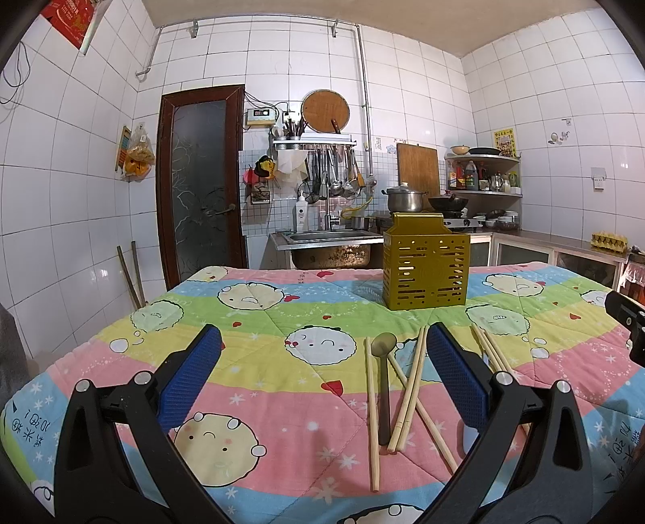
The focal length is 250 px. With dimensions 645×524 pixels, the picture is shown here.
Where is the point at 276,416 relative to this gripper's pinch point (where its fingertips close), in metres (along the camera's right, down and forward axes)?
(-0.041, 0.109, 0.058)

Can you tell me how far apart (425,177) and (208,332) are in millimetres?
2152

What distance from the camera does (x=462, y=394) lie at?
6.8 centimetres

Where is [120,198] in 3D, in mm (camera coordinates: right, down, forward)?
(-1383, -395, 1258)

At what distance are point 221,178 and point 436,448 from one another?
176.0 cm

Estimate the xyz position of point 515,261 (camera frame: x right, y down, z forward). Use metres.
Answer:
(1.336, 0.034, 1.348)

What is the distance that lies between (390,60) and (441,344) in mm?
2463

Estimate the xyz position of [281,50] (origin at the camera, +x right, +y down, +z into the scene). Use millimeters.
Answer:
(-325, -1615, 1443)

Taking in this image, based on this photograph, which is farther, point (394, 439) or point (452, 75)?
point (452, 75)

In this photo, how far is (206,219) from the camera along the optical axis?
5.194ft

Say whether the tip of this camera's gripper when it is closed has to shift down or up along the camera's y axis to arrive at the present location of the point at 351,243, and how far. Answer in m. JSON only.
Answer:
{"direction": "up", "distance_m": 0.101}

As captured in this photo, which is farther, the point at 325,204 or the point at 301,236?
the point at 325,204

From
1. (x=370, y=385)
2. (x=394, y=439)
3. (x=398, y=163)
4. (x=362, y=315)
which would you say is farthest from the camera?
(x=398, y=163)

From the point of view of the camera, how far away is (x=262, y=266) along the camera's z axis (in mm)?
1725

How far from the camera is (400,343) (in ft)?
0.998

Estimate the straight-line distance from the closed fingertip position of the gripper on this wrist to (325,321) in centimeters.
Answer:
25.8

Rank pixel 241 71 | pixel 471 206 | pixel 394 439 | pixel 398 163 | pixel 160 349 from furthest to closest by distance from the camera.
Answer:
pixel 471 206, pixel 398 163, pixel 241 71, pixel 160 349, pixel 394 439

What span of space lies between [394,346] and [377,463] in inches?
6.91

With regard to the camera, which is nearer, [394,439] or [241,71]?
[394,439]

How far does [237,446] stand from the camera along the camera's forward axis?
0.491 feet

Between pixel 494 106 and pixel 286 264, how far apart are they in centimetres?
246.6

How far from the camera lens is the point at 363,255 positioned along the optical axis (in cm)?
137.0

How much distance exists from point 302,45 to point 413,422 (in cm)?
226.9

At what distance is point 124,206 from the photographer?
1.320 meters

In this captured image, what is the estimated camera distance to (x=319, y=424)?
0.180 m

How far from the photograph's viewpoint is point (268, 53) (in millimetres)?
1423

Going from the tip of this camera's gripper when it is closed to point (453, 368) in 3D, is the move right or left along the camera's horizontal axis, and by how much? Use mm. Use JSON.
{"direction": "right", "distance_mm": 50}
